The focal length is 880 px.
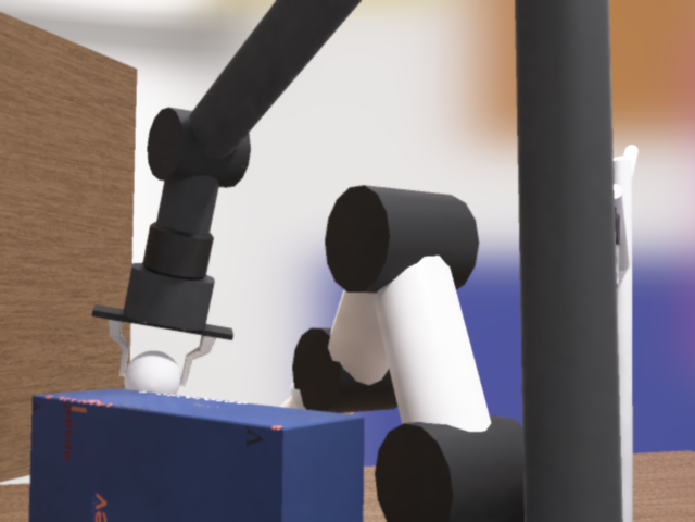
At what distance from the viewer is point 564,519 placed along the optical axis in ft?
1.391

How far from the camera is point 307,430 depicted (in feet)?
1.262

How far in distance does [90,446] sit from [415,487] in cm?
35.4

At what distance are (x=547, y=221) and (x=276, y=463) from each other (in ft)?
0.584

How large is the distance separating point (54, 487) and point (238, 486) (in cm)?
13.8

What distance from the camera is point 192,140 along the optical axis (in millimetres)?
717

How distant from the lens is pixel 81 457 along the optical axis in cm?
45.5

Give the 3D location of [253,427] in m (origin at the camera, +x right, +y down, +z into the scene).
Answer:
(-0.041, 0.072, 0.382)

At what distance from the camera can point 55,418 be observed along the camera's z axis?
0.470 m

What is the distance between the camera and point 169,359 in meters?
0.778

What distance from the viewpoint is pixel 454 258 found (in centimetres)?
82.6

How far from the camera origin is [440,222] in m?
0.817

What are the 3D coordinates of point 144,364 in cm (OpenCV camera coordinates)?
(-17.6, 9.0, 76.3)

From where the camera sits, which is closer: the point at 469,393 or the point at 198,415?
the point at 198,415

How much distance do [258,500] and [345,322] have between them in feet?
1.815

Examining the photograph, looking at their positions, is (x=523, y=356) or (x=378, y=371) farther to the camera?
(x=378, y=371)

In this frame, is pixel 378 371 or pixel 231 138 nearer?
pixel 231 138

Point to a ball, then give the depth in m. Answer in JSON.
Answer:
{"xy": [153, 373], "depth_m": 0.760}
